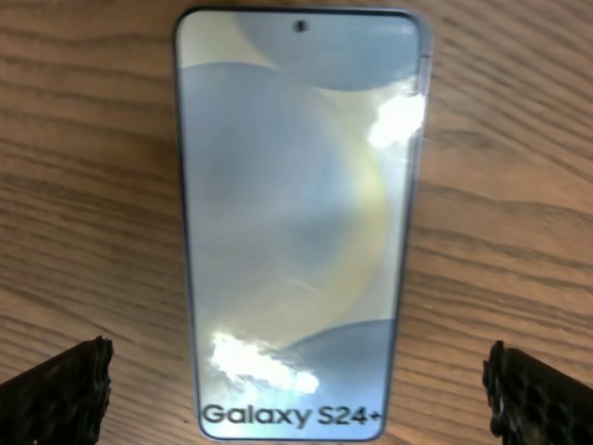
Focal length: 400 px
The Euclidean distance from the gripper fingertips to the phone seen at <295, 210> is 52 mm.
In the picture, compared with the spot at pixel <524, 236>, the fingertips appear lower.
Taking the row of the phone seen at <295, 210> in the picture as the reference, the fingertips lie below it.
